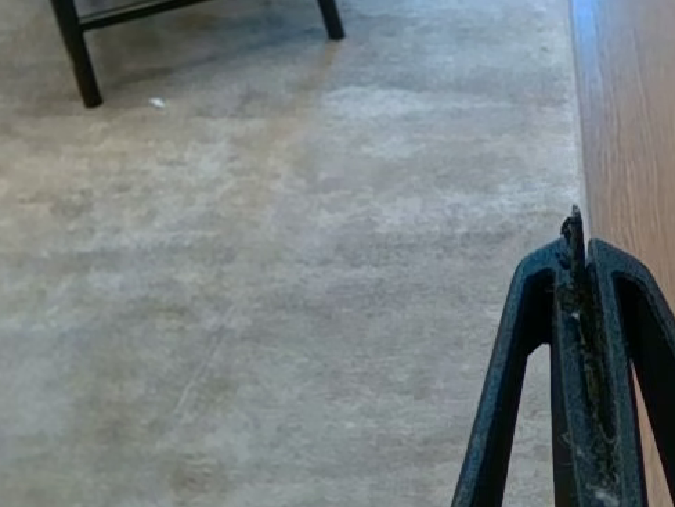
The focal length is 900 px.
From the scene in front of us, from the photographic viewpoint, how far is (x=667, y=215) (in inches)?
44.27

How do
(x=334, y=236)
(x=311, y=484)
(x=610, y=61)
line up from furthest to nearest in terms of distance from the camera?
(x=610, y=61)
(x=334, y=236)
(x=311, y=484)

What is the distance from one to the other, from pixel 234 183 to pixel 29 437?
444 millimetres

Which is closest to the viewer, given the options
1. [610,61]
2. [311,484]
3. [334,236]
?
[311,484]

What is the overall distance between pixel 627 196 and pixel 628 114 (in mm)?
181

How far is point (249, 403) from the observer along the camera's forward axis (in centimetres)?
103.0

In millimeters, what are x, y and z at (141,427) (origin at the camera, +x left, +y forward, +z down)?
(211, 1036, 196)

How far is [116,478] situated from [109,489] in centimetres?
1.3

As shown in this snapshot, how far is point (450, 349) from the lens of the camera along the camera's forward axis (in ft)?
3.385

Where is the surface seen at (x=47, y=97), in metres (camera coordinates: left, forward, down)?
(0.444, 1.535, -0.241)

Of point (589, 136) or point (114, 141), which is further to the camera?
point (114, 141)

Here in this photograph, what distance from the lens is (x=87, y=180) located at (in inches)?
53.87

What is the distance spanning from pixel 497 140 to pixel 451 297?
30.6 centimetres

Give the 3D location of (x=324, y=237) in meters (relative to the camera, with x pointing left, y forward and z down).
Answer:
(0.011, 1.201, -0.018)

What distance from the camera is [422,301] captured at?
1.092 metres

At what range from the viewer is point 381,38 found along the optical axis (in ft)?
5.000

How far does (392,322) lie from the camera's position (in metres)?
1.079

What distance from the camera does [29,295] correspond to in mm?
1215

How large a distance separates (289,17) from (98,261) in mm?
599

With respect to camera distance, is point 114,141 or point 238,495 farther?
point 114,141

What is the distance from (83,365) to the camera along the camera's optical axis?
3.658 feet

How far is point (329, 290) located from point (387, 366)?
0.147 metres
